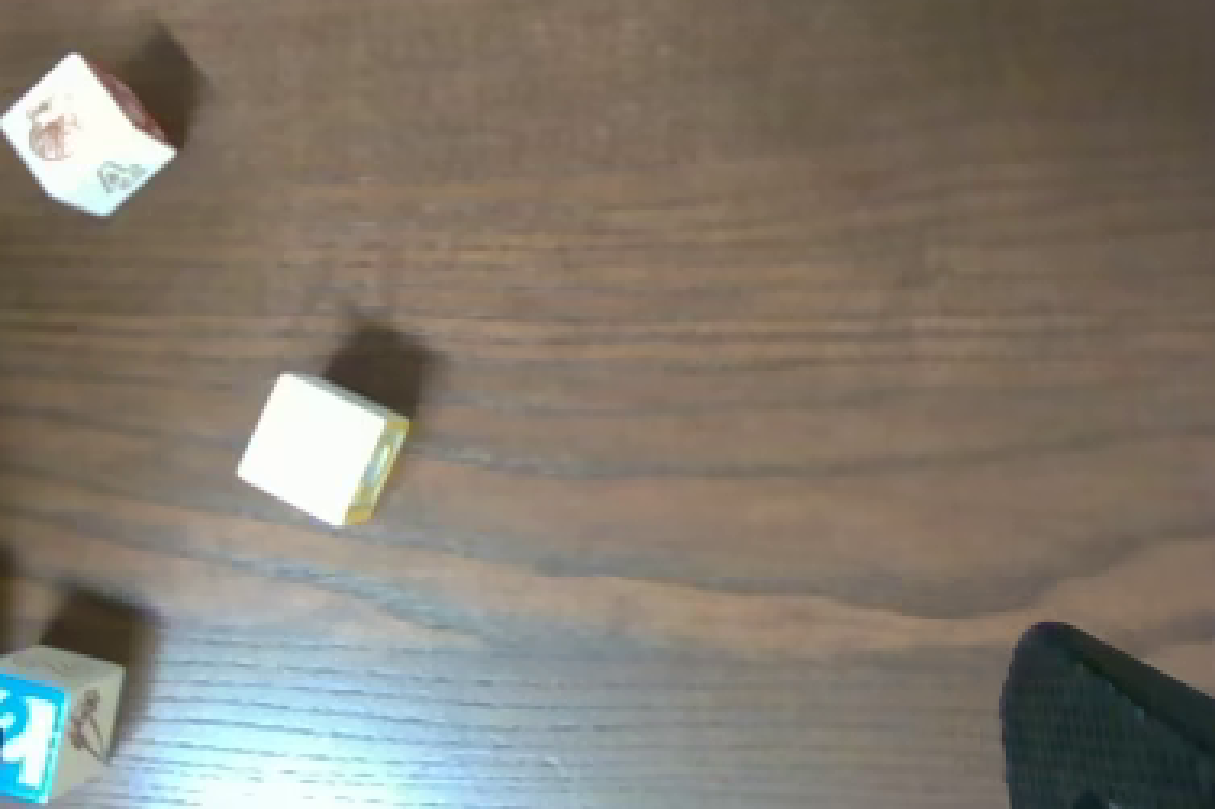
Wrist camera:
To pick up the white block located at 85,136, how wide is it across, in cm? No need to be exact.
Probably around 4 cm.

